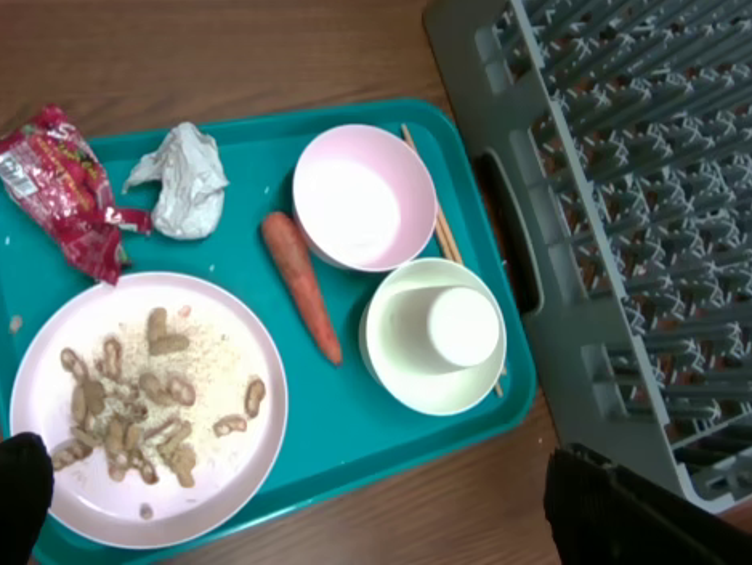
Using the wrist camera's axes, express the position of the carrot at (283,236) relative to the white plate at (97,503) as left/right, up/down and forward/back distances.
4.9 in to the right, 7.3 in up, 1.9 in forward.
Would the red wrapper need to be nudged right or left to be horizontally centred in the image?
Right.
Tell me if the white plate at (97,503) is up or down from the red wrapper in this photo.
Down.
